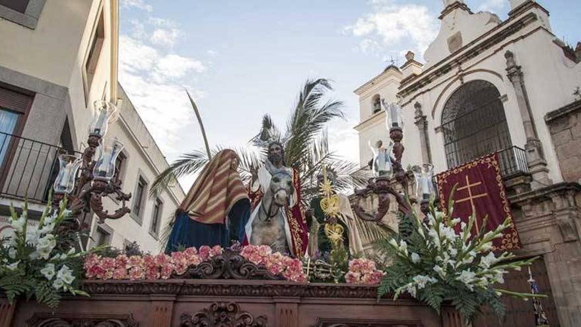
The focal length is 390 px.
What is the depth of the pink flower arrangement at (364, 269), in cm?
333.6
